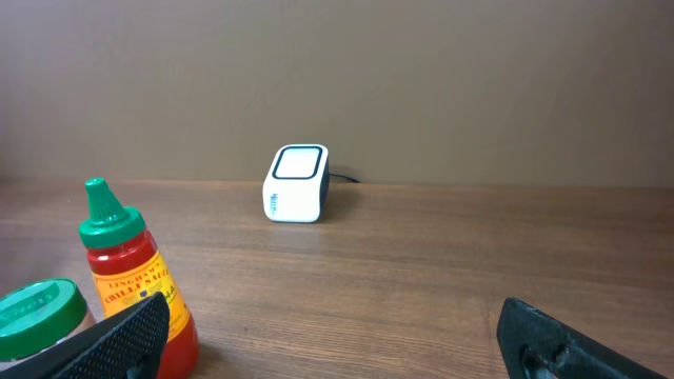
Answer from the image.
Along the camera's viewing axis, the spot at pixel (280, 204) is 20.4 inches out.
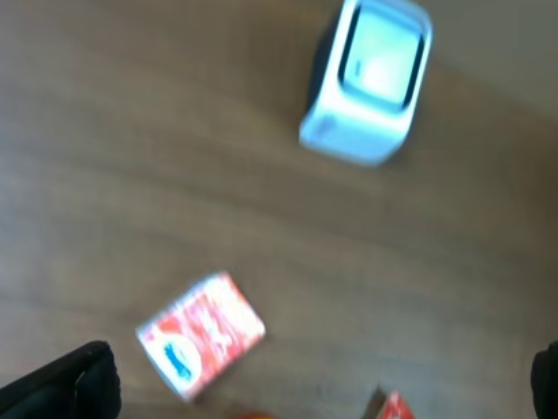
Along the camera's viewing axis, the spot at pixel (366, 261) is 15.9 inches out.
